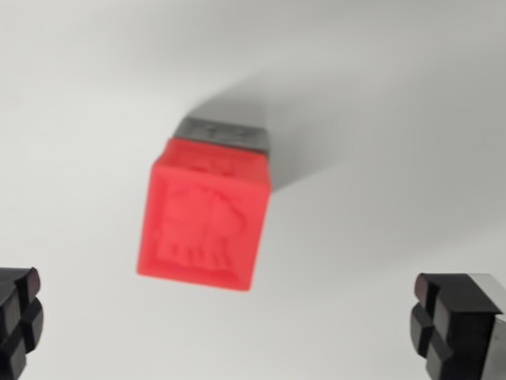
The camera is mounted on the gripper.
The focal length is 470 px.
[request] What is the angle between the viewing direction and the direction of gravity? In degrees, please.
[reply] Around 19 degrees.
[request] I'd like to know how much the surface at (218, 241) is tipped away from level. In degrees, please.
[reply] Around 2 degrees.
